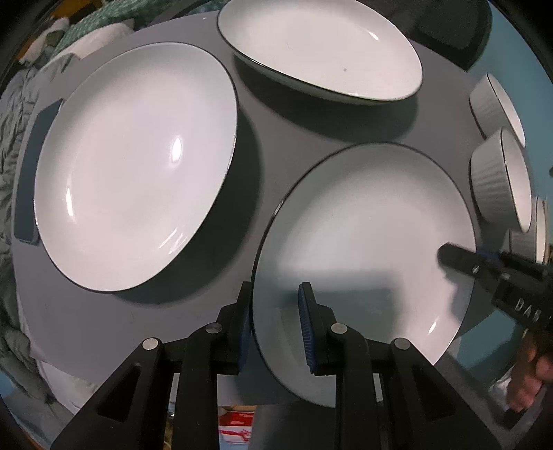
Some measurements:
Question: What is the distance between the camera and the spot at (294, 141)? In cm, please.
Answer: 12 cm.

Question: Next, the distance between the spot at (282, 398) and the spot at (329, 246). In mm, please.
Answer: 118 mm.

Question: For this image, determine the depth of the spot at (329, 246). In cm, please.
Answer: 12 cm.

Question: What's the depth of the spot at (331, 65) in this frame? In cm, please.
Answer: 11 cm.

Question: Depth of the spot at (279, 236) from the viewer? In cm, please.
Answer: 11 cm.

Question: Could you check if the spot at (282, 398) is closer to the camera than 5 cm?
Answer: No.

